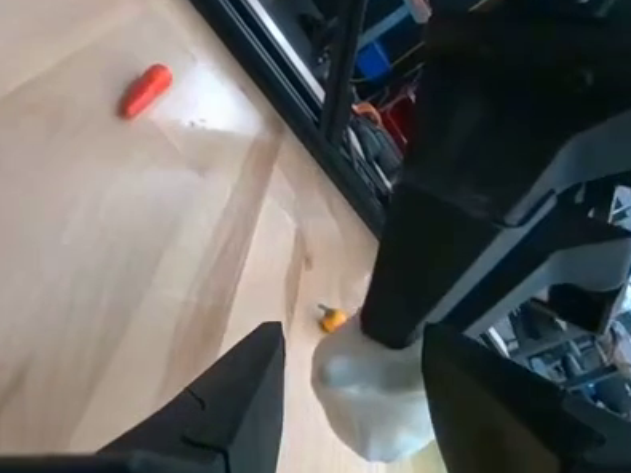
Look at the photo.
I need to know which of point [131, 365] and point [433, 392] is farther from the camera. -> Point [131, 365].
Camera-to-bulb near [379, 408] range? -> 0.112 metres.
How far into the scene is point [234, 291], counting from the camera? -> 0.277 metres.
Is it the case that point [427, 87] lies farther from the camera than point [192, 18]? Return a boolean. -> False
How far away from the viewer does point [500, 389] sit? -> 0.076 metres.
How far back from the lens is point [240, 53]? -> 0.438 metres.
Give an estimate of the distance between point [433, 392] and the bulb near [379, 408]. -> 0.019 metres.
